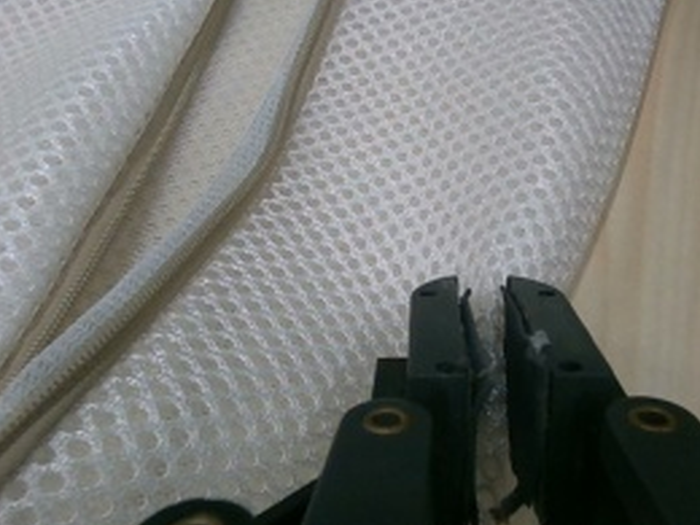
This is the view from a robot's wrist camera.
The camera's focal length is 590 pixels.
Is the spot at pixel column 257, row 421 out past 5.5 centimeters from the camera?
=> Yes.
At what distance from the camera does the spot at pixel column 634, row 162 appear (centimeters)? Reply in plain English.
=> From where the picture was taken, the spot at pixel column 634, row 162 is about 12.4 centimeters away.
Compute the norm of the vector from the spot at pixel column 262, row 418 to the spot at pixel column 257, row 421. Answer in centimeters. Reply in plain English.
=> The spot at pixel column 262, row 418 and the spot at pixel column 257, row 421 are 0.1 centimeters apart.
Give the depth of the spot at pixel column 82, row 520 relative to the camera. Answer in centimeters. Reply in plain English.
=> The camera is separated from the spot at pixel column 82, row 520 by 8.6 centimeters.
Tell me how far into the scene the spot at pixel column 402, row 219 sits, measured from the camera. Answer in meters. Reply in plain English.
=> The range from the camera to the spot at pixel column 402, row 219 is 0.111 meters.
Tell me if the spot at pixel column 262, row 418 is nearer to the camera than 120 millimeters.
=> Yes.
